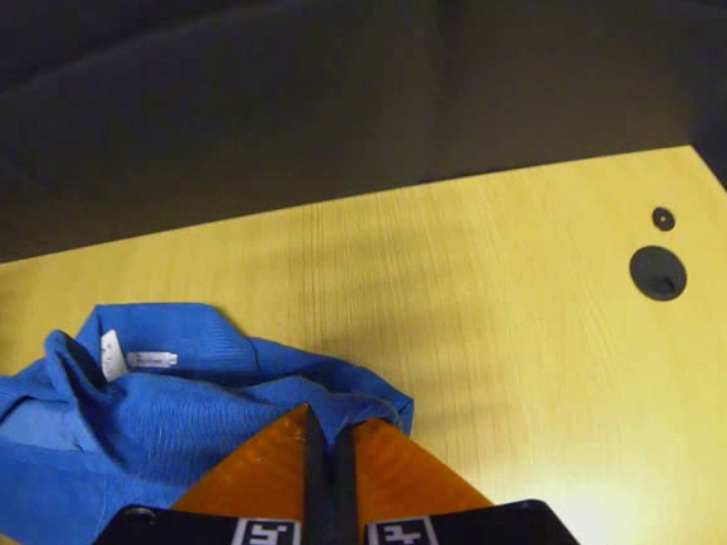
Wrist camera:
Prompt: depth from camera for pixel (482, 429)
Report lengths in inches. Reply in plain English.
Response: Pixel (482, 429) appears at a camera distance of 9.5 inches.

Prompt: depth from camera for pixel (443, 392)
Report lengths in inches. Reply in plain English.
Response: Pixel (443, 392) appears at a camera distance of 10.3 inches.

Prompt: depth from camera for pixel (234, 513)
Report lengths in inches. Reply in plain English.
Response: Pixel (234, 513) appears at a camera distance of 3.0 inches.

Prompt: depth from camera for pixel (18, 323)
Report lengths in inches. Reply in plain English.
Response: Pixel (18, 323) appears at a camera distance of 14.5 inches.

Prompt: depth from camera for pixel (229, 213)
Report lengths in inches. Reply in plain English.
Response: Pixel (229, 213) appears at a camera distance of 14.5 inches.

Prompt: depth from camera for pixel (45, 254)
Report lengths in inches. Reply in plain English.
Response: Pixel (45, 254) appears at a camera distance of 16.1 inches.

